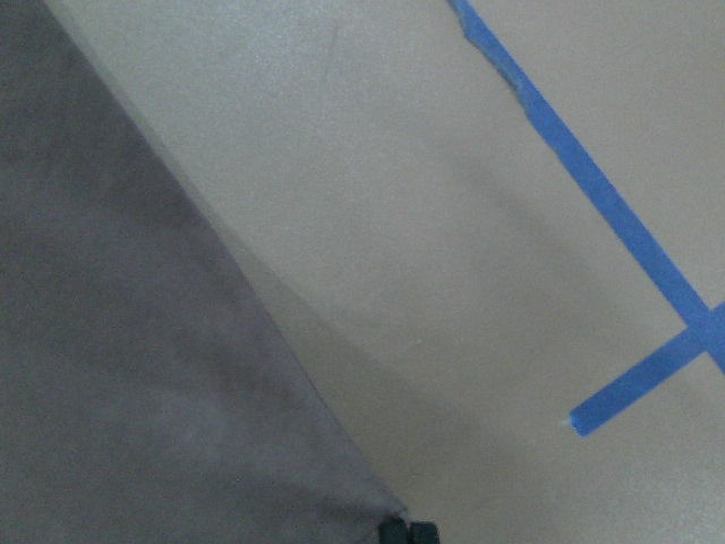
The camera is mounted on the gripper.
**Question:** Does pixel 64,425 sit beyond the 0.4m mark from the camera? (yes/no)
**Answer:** no

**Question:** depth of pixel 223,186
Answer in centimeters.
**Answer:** 20.9cm

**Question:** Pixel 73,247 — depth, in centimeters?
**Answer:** 20.3cm

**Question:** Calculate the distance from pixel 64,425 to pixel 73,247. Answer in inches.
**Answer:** 2.6in

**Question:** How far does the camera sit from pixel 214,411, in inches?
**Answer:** 7.6in

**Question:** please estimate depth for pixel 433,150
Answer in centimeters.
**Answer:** 20.4cm

